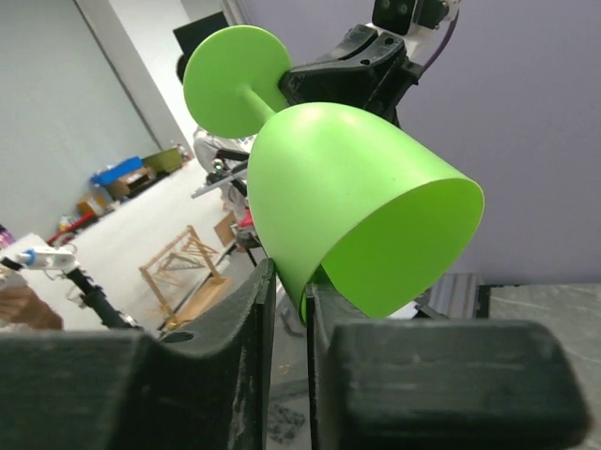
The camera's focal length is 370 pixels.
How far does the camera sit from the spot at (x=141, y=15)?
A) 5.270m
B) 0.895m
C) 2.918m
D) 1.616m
C
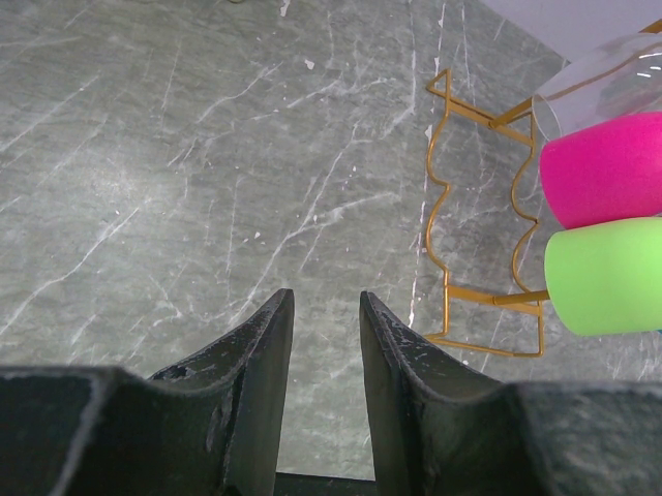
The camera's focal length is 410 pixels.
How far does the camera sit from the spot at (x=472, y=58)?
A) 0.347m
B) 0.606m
B
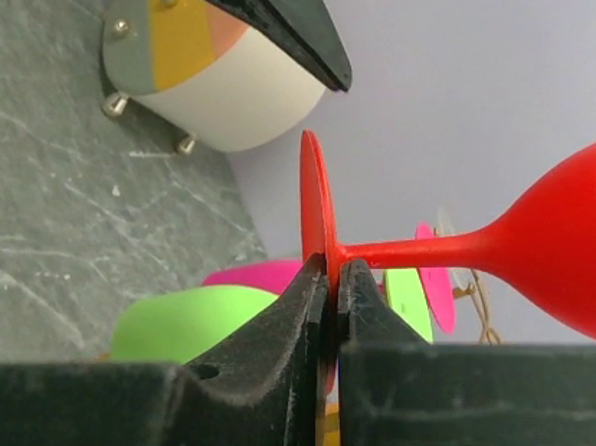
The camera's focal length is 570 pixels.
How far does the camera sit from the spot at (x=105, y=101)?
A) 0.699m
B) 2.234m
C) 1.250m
A
